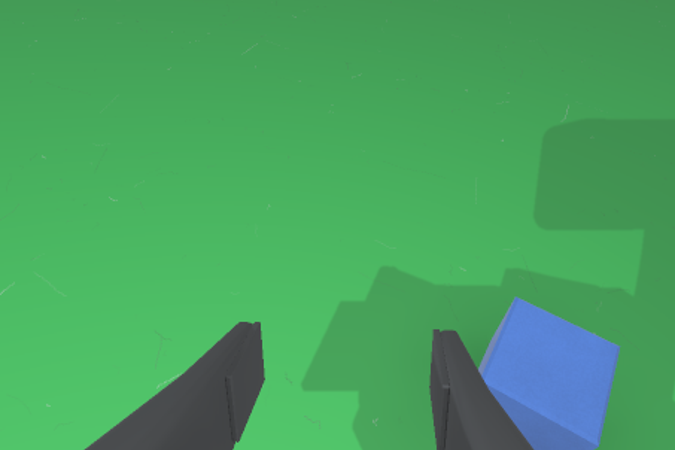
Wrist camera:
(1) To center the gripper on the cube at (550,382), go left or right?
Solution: right
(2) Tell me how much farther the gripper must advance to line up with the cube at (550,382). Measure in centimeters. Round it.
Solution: approximately 2 centimeters
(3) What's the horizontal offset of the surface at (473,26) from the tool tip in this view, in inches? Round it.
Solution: right 3 inches
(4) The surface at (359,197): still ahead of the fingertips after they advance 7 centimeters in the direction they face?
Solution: yes
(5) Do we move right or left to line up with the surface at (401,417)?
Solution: right
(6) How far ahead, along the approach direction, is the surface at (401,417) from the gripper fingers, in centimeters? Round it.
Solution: approximately 4 centimeters
